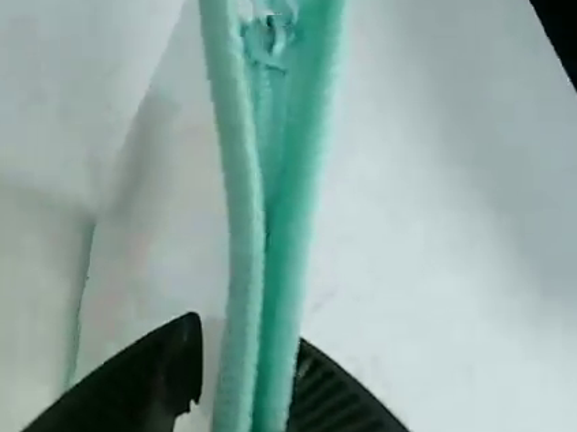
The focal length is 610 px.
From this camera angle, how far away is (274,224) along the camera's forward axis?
10.6cm

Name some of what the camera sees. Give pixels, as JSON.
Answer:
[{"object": "slider", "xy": [269, 25]}, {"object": "teal zip", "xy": [268, 175]}, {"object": "pouch", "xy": [156, 235]}]

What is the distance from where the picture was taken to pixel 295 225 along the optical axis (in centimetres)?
10.6

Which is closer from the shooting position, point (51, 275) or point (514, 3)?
point (51, 275)

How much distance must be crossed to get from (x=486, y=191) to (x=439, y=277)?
6.5cm

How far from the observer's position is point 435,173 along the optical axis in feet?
1.212

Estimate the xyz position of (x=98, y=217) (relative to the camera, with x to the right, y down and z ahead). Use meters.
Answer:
(-0.088, 0.001, 0.280)

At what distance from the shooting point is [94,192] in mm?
283

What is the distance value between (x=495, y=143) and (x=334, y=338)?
0.166m

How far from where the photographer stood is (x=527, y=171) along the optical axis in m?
0.400

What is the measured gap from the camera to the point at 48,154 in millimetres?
277

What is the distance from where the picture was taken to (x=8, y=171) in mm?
269

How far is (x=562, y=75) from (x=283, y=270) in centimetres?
38.6

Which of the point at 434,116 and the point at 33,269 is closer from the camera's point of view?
the point at 33,269

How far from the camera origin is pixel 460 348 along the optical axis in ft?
1.156

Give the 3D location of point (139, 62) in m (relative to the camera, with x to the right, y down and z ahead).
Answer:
(-0.073, -0.076, 0.305)

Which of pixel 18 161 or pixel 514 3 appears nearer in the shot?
pixel 18 161

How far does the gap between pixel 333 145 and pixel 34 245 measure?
0.165 meters
